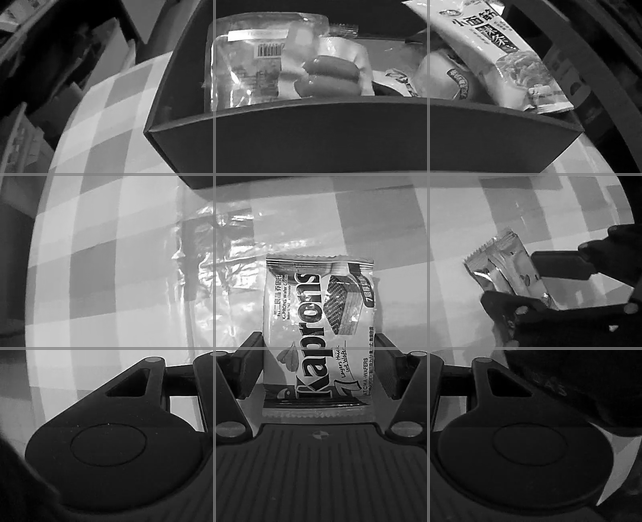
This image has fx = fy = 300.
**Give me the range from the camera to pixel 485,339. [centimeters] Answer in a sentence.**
The camera is 16.9 cm from pixel 485,339.

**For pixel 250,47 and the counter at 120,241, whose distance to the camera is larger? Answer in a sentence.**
The more distant is the counter at 120,241.

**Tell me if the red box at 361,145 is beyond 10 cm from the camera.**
Yes

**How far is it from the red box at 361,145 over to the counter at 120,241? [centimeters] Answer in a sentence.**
That's roughly 18.3 cm.

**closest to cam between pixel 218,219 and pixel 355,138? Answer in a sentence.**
Pixel 355,138 is nearer the lens.

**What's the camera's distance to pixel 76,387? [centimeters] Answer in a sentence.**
The depth is 16.2 cm.

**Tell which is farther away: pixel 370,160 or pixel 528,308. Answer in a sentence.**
The more distant is pixel 370,160.

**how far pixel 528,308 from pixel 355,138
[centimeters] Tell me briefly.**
Just about 13.1 cm.

